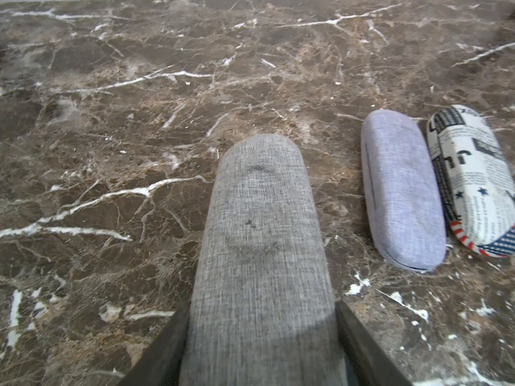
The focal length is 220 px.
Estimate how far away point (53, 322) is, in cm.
16.8
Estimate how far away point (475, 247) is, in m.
0.189
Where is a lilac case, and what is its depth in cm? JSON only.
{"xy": [401, 191], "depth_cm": 18.7}
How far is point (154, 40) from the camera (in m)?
0.330
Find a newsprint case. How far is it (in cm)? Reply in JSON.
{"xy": [476, 180], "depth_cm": 19.6}
